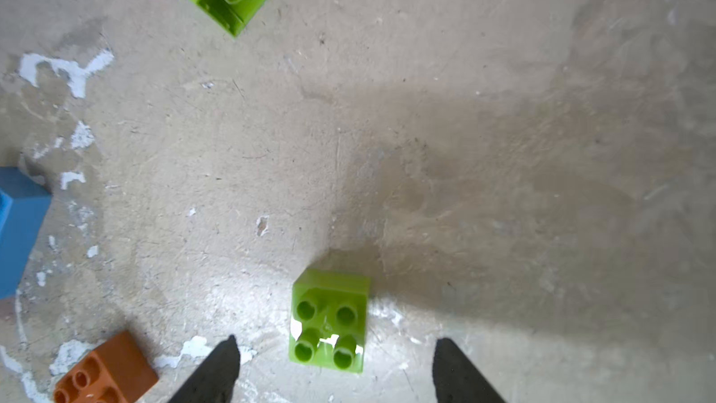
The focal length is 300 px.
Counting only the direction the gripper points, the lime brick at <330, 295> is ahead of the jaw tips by 0.029 m.
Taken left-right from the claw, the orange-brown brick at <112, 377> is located 0.108 m to the left.
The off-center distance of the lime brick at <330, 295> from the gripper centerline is 0.002 m to the left.
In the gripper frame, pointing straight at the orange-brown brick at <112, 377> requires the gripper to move down.
